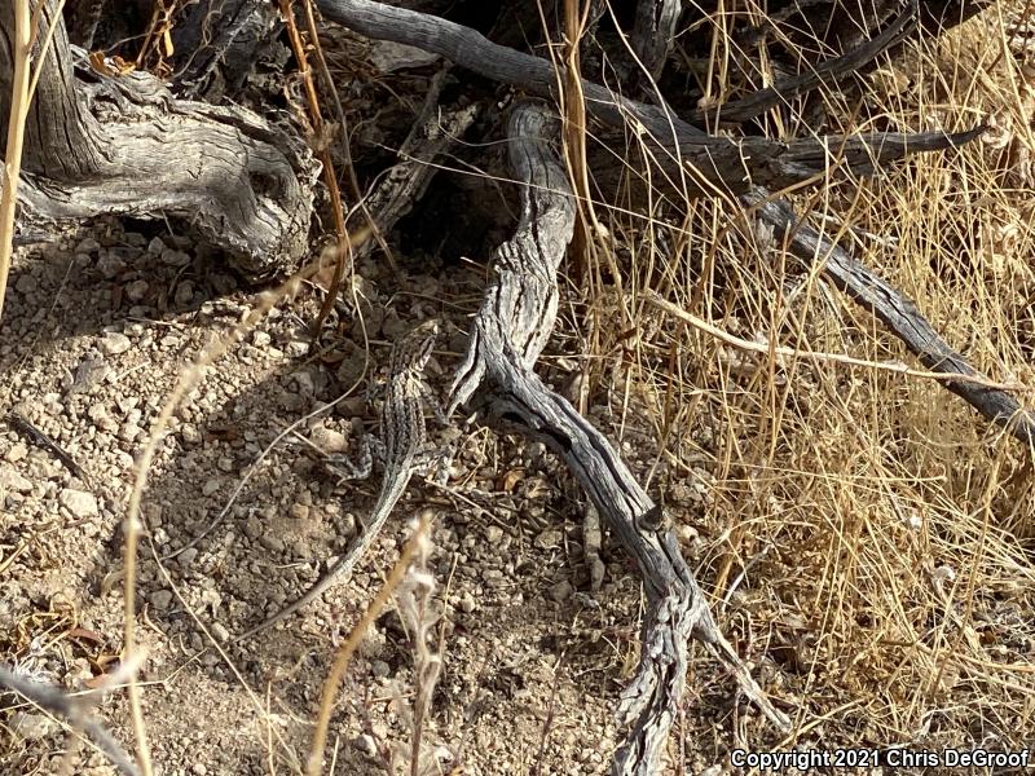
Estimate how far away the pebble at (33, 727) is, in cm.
208.2
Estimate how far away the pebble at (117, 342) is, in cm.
258.2
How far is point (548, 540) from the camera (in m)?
2.502
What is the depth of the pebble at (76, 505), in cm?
236.3
